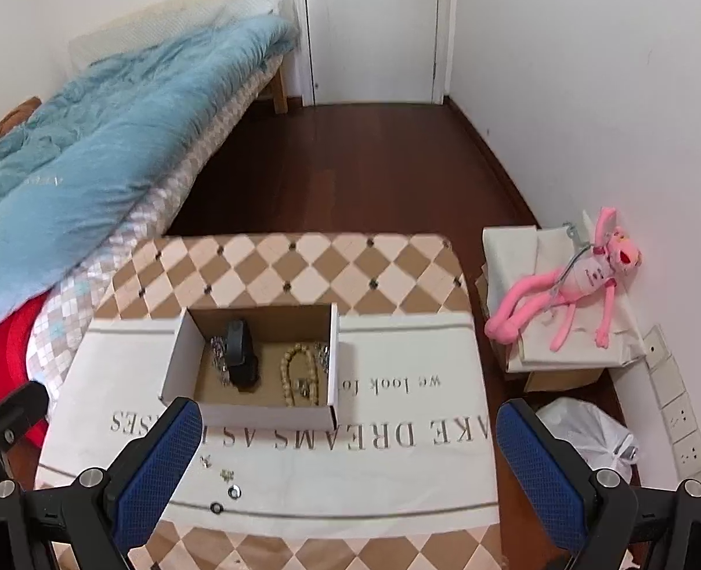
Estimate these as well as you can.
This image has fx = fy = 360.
(1) Give me the range from the camera to the white plastic bag at (583, 432). In m, please.
Solution: 0.603 m
(2) Of the black watch at (240, 351) and the pink plush toy at (577, 281), which is a longer way from the camera?
Solution: The pink plush toy
(3) Estimate the distance from the camera to the blue quilt at (61, 165). In m, please.
Solution: 0.481 m
(4) How far apart are the black watch at (240, 351) and the pink plush toy at (577, 281) in real space, point to point (m)?
Solution: 0.756 m
(5) Range to the white printed cloth at (409, 461) (m)?
Solution: 0.332 m
(6) Is it the case that the open cardboard box at (177, 363) lies farther from the camera than the spot at pixel (468, 527)?
Solution: Yes
(7) Which one is more in the foreground, the spot at pixel (469, 132) or the spot at pixel (387, 100)?
Solution: The spot at pixel (469, 132)
